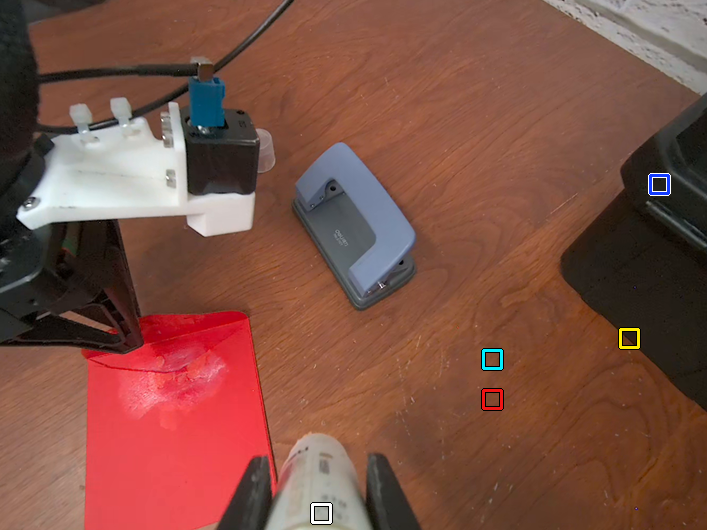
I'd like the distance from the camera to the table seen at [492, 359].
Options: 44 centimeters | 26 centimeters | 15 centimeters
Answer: 26 centimeters
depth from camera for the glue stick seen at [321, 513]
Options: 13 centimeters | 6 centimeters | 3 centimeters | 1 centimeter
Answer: 6 centimeters
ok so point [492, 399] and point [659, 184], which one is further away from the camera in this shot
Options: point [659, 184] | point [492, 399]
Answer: point [492, 399]
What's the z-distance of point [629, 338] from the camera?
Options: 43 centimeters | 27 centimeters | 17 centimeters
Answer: 27 centimeters
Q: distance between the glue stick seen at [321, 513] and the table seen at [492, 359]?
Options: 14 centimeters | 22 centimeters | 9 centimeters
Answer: 22 centimeters
